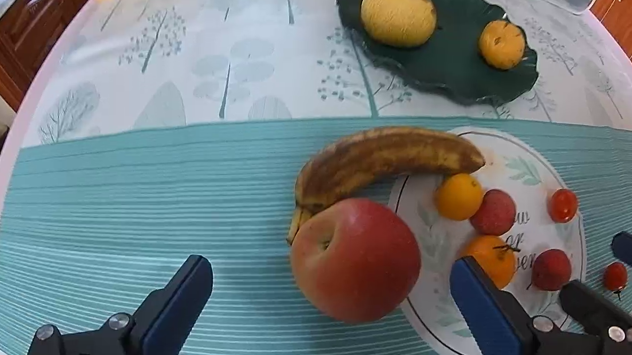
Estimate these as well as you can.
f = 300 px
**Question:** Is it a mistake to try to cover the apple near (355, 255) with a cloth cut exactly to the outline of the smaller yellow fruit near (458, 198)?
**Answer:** Yes.

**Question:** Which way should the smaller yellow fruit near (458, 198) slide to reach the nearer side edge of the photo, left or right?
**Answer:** Right.

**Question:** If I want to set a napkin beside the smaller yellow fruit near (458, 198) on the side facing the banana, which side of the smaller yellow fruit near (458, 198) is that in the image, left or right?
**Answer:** Left.

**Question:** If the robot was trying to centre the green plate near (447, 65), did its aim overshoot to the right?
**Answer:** No.

